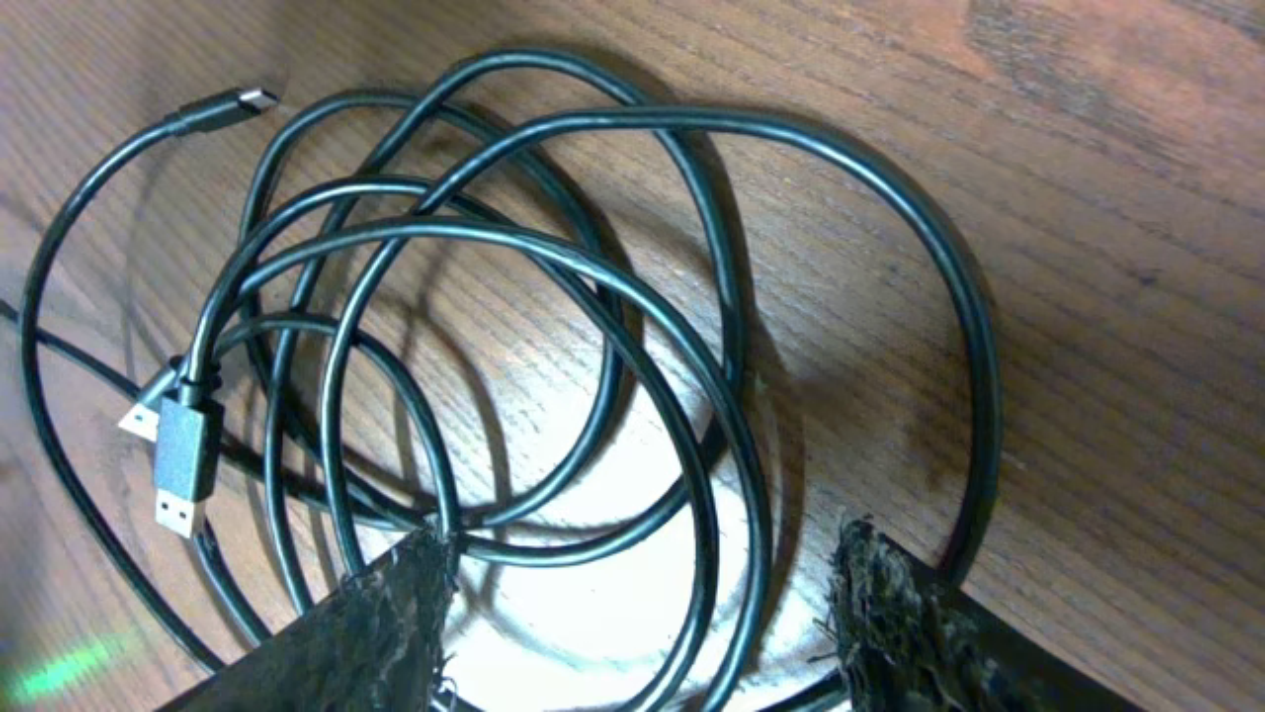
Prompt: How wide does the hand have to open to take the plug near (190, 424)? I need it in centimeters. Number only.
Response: 1.3

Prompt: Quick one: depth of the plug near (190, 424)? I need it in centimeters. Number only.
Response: 14.5

